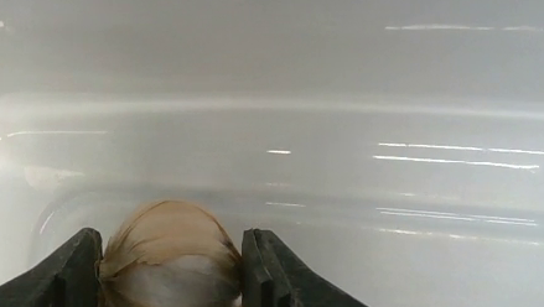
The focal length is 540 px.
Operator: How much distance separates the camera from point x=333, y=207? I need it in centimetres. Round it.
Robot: 18 centimetres
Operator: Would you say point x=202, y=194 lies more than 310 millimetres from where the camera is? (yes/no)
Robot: no
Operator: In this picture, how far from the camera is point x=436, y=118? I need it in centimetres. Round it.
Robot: 17 centimetres
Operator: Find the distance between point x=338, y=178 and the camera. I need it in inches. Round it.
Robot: 7 inches
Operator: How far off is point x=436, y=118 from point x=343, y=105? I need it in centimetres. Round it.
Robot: 3 centimetres
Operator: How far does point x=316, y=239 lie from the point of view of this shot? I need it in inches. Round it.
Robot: 7 inches
